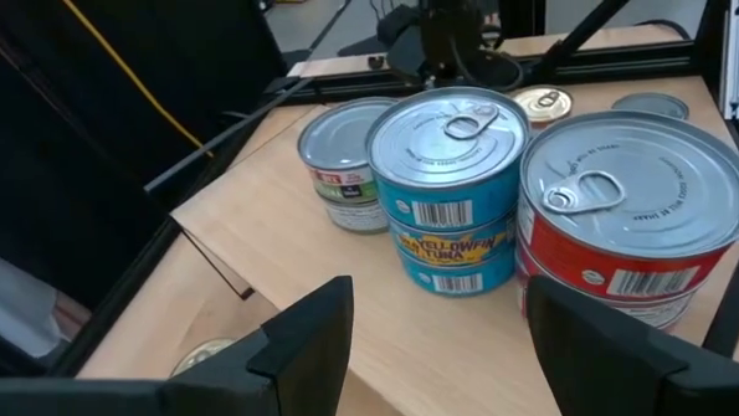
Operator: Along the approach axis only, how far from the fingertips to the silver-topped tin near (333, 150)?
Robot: 179 millimeters
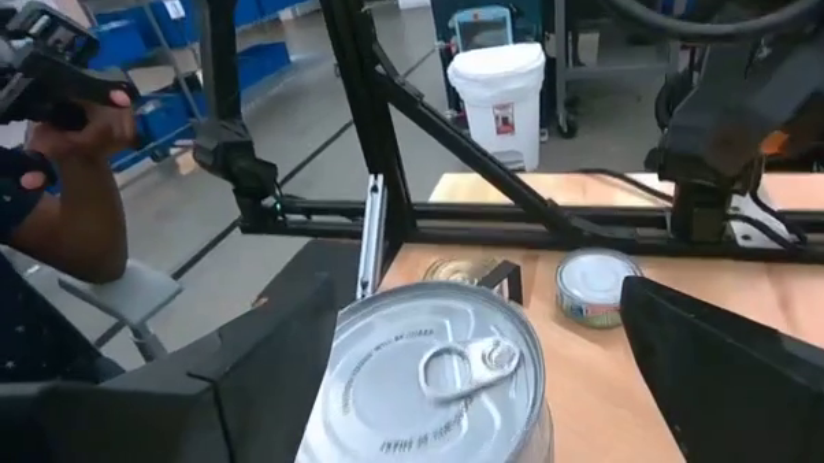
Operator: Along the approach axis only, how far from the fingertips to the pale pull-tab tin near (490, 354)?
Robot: 21 millimeters
